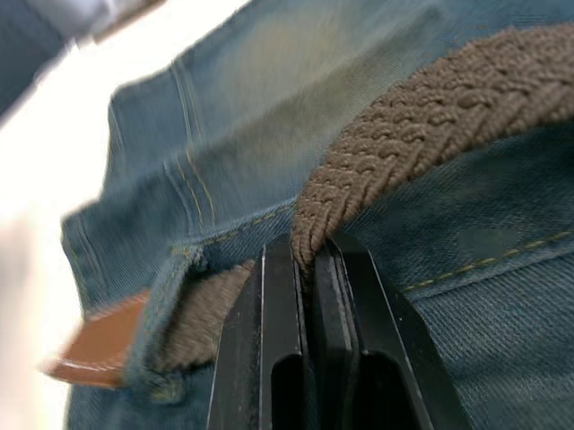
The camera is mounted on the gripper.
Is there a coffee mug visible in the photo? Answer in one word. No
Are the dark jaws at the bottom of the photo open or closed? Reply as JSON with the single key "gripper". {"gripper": "closed"}
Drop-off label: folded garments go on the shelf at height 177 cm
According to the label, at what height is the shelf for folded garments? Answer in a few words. 177 cm
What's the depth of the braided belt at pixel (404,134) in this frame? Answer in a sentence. Relative to the camera, the braided belt at pixel (404,134) sits at a depth of 6.8 centimetres.
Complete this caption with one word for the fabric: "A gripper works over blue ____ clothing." Denim
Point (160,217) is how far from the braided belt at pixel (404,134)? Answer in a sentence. Between the braided belt at pixel (404,134) and point (160,217), the distance is 12.0 centimetres.
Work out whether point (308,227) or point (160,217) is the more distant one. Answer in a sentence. For point (308,227) versus point (160,217), the deeper object is point (160,217).
